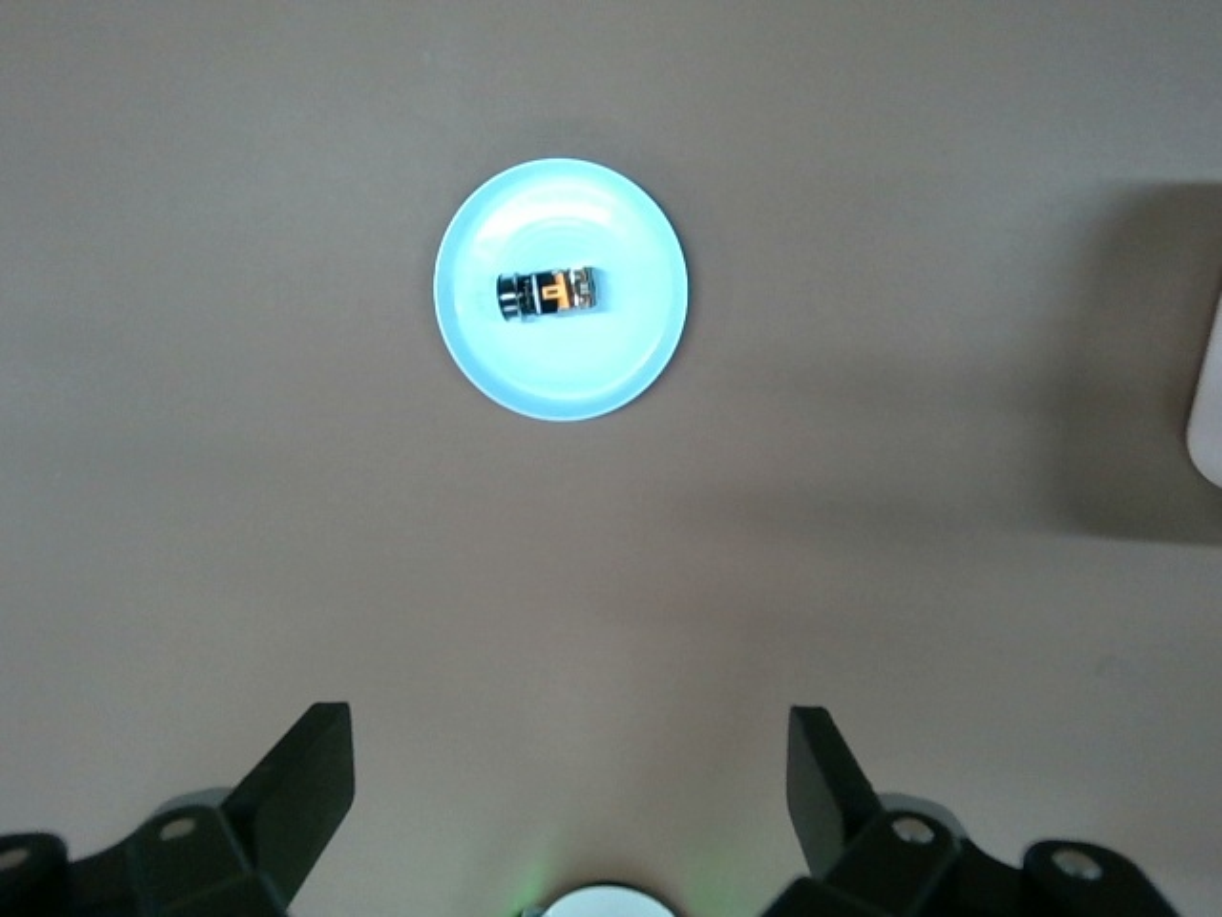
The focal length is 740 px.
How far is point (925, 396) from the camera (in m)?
0.553
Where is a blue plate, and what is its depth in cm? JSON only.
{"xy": [548, 214], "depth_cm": 53.7}
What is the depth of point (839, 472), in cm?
57.2
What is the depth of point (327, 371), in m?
0.584
